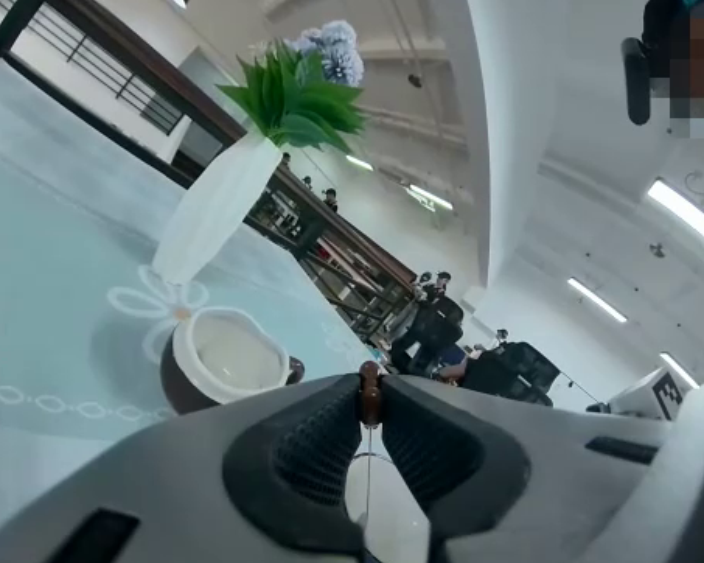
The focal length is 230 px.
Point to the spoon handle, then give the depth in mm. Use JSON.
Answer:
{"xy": [369, 398], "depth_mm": 104}

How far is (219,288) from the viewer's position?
346 millimetres

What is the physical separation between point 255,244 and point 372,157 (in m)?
5.76

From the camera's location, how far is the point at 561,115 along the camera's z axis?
1.67 metres

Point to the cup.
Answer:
(395, 542)

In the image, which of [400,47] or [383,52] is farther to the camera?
[383,52]

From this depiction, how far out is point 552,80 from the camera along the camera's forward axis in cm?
132.0

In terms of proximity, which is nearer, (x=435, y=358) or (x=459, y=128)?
(x=435, y=358)

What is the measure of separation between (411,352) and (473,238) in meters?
3.79

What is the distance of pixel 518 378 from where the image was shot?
1.06m

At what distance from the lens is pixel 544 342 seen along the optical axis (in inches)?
150.09

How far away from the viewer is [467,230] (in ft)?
15.95

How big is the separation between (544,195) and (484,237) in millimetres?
1328

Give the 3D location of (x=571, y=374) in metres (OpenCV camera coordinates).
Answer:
(4.216, 1.928, 3.393)

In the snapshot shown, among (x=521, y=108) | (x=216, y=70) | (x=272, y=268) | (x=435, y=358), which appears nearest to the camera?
(x=272, y=268)

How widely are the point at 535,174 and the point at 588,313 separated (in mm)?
3302

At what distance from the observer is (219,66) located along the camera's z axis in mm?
3220

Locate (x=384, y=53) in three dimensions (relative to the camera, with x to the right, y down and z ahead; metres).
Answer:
(0.419, -3.331, 2.532)

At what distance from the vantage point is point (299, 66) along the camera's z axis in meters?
0.19
